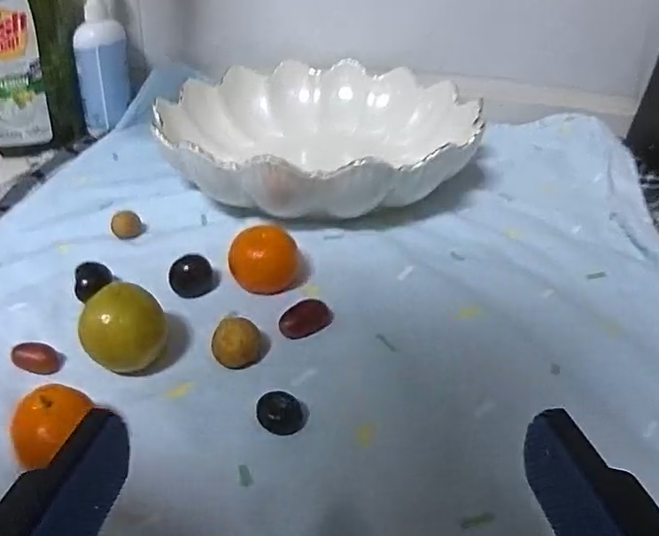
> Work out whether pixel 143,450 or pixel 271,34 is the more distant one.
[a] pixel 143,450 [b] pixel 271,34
b
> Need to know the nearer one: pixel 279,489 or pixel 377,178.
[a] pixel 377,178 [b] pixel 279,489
b
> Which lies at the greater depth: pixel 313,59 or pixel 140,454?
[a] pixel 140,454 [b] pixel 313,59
b
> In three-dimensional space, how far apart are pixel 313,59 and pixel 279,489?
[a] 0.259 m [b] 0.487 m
b
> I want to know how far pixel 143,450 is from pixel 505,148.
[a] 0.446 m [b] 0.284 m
a
